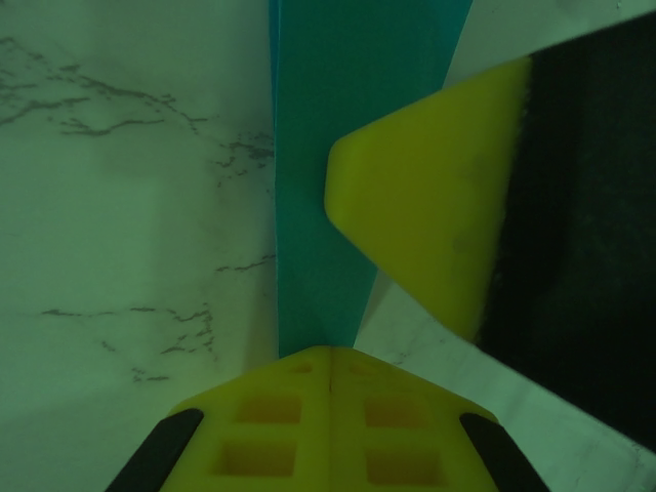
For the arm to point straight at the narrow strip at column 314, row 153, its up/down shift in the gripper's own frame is 2 inches up.
